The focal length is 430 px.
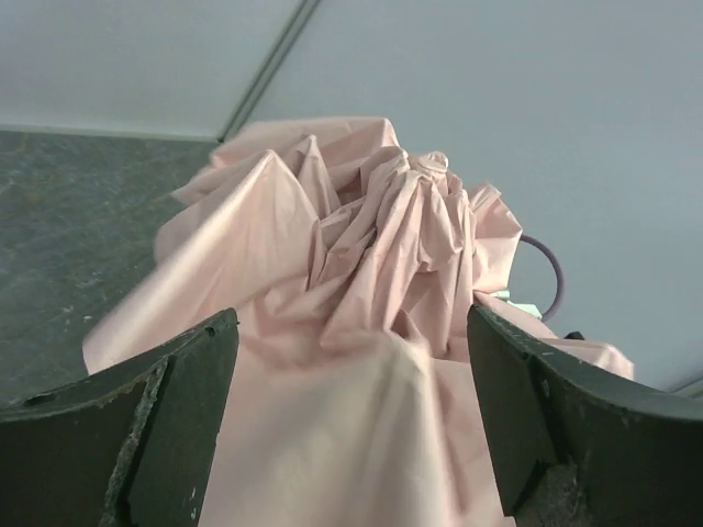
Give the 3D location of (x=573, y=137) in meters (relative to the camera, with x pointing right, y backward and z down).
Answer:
(0.366, -0.724, -0.215)

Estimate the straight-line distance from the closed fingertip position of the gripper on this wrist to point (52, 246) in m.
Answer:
0.60

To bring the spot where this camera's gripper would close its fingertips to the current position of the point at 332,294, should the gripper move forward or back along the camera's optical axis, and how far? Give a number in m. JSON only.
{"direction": "forward", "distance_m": 0.130}

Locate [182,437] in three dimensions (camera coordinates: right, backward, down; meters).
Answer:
(-0.042, -0.102, 0.041)

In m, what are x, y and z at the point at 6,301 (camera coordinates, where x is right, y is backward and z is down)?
(-0.414, -0.501, 0.043)

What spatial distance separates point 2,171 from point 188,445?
706mm

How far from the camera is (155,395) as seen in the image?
0.09 m

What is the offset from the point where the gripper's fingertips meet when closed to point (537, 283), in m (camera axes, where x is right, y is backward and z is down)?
(0.340, -0.658, 0.016)

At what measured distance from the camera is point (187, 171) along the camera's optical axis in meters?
0.88

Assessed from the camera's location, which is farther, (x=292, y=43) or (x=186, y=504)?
(x=292, y=43)

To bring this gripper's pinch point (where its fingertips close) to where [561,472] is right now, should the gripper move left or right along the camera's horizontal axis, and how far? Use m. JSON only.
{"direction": "right", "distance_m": 0.041}

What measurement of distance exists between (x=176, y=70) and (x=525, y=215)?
71.8 cm

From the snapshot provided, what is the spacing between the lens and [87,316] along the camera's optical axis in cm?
55.1

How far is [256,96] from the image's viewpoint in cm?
100.5

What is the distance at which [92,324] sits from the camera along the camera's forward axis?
0.55 m

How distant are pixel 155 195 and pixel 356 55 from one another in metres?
0.49

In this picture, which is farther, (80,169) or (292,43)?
(292,43)

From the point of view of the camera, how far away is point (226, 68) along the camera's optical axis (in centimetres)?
90.5

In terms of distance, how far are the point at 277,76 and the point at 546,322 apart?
2.566 ft

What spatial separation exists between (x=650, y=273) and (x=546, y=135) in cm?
29.1

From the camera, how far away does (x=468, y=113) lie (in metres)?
0.80

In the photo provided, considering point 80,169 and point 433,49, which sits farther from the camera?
point 433,49

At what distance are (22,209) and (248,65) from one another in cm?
55.2

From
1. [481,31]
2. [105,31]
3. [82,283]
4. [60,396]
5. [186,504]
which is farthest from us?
[481,31]

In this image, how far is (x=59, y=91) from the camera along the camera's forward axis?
2.299 feet

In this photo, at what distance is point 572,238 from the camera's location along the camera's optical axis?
75.7 cm

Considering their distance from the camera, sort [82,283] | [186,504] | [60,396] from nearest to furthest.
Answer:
[60,396]
[186,504]
[82,283]
